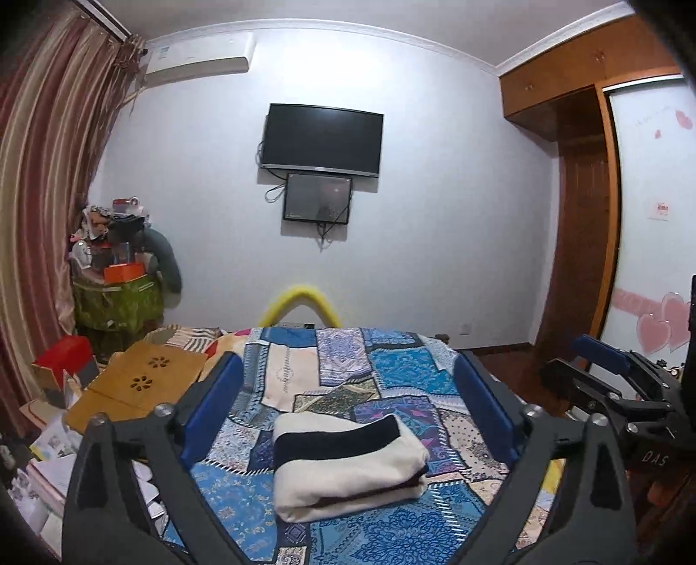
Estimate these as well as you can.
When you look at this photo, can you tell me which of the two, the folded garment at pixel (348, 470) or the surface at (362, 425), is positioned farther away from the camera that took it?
The surface at (362, 425)
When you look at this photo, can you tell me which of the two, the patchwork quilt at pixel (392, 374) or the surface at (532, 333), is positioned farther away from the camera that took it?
The surface at (532, 333)
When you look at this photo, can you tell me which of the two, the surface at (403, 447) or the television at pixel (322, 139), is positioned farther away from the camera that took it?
The television at pixel (322, 139)
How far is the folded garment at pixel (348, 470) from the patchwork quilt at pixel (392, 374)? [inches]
19.8 in
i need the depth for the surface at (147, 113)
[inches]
49.1 in
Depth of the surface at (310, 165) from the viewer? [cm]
148.3 cm
